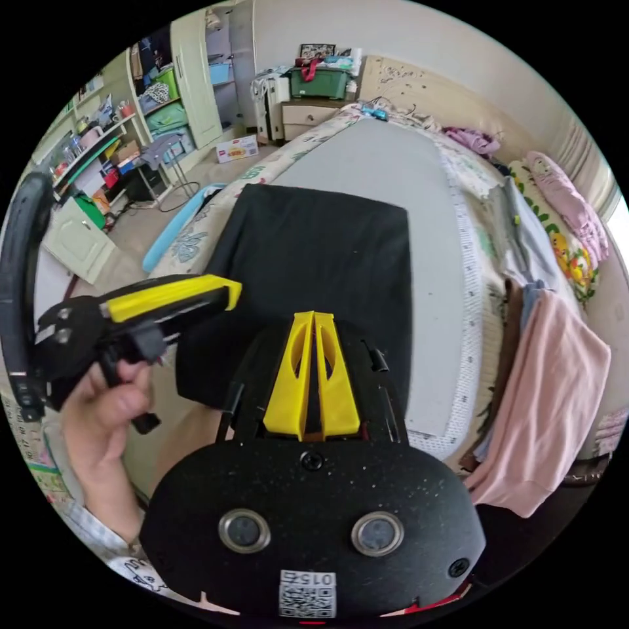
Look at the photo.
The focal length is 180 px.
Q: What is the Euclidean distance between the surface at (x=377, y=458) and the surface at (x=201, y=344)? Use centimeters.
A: 21.6 cm
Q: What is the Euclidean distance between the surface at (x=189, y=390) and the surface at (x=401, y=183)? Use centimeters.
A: 59.7 cm
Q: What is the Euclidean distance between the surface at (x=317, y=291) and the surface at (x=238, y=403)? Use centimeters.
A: 16.9 cm
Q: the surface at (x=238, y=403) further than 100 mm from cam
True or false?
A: False
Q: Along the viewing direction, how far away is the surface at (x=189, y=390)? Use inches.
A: 7.3 in
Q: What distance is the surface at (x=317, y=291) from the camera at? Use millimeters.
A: 217 mm
